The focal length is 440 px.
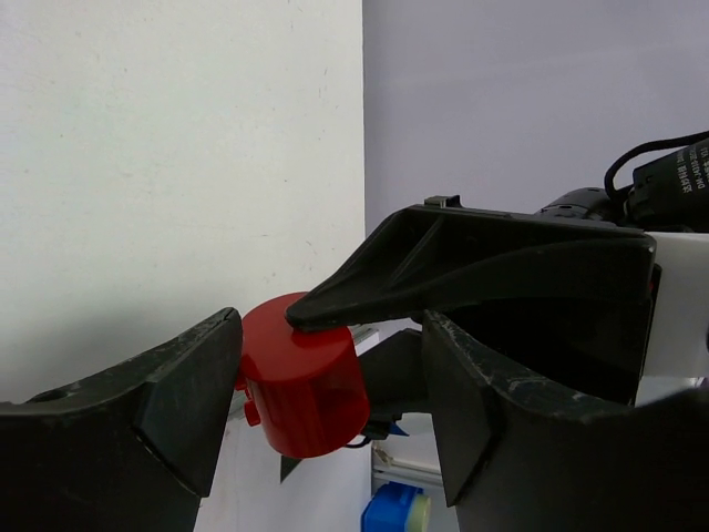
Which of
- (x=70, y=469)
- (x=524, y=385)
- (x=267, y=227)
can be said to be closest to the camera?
(x=70, y=469)

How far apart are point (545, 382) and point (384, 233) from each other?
0.114 metres

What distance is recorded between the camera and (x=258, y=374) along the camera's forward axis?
13.4 cm

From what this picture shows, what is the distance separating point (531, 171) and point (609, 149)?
0.127 meters

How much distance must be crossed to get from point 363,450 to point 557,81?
2.558 feet

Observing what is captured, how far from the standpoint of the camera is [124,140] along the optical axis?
0.344 metres

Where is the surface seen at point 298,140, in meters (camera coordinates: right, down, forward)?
(-0.066, -0.179, 0.600)

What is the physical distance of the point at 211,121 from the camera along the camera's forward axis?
0.437m

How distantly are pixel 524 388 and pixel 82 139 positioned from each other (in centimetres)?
34.3

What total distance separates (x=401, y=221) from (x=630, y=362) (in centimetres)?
10.2

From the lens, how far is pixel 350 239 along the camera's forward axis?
784 millimetres

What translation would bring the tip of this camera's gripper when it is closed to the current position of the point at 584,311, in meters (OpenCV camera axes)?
(0.091, -0.002, 0.006)

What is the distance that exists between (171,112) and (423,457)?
79.8 centimetres

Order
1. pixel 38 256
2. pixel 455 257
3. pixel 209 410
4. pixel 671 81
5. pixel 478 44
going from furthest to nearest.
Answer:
pixel 478 44
pixel 671 81
pixel 38 256
pixel 455 257
pixel 209 410

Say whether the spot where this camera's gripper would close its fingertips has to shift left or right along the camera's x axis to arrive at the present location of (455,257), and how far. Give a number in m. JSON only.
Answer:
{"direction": "right", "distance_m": 0.050}

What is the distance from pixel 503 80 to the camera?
2.558 ft

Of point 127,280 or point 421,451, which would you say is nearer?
point 127,280

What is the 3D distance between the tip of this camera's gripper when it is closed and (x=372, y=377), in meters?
0.043

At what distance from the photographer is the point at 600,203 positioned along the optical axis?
0.754 feet

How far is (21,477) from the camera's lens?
0.178 feet

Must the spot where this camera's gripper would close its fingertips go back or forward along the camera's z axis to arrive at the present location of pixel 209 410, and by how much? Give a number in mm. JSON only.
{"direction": "back", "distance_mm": 34}

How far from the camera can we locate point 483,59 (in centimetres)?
78.9

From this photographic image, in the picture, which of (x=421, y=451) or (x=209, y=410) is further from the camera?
(x=421, y=451)

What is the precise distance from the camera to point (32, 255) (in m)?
0.282

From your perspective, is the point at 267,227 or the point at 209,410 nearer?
the point at 209,410

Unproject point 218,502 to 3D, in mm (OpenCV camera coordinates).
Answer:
(-135, 247, 458)

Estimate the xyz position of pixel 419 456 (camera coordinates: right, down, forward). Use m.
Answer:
(0.151, 0.385, 0.898)
